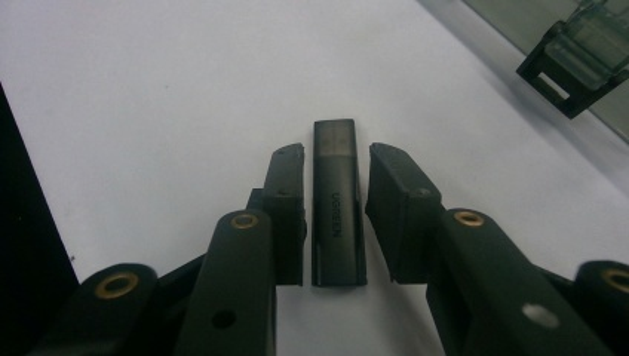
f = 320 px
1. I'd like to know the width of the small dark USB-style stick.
0.014m
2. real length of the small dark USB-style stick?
0.056m
